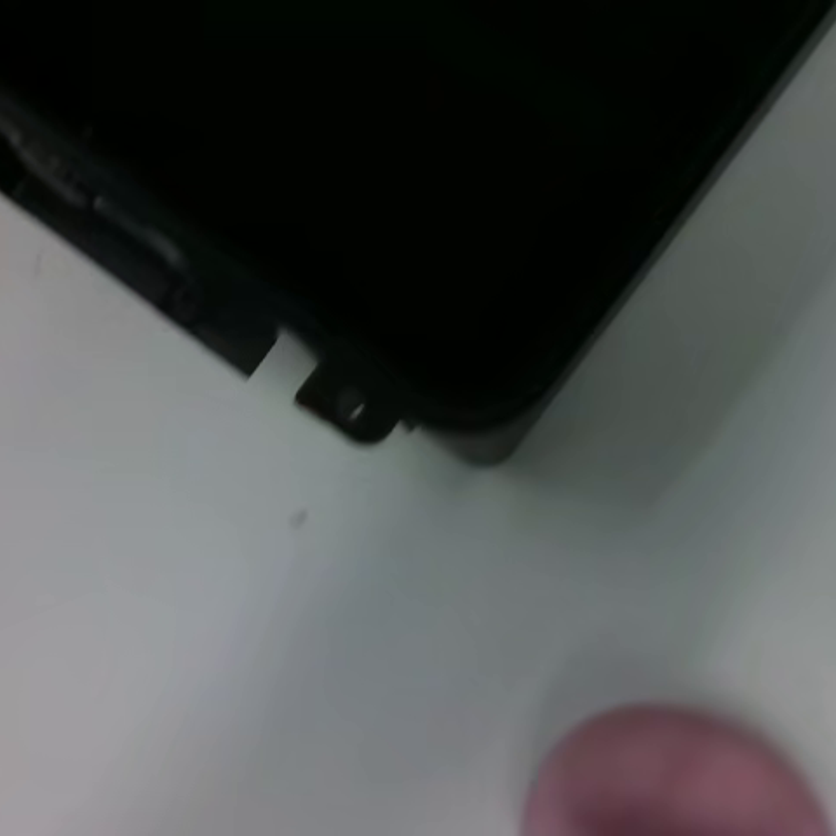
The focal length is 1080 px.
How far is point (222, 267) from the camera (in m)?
0.221
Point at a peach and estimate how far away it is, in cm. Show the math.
Position in the image: (673, 786)
Opposite edges: (539, 770), (796, 770)
Size in pixels = 796 − 539 = 257 px
Actual size ≈ 5.7 cm
Distance = focal length × actual size / size in pixels = 1080 × 5.7 / 257 = 24.0 cm
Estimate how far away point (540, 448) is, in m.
0.295
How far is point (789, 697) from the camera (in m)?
0.273
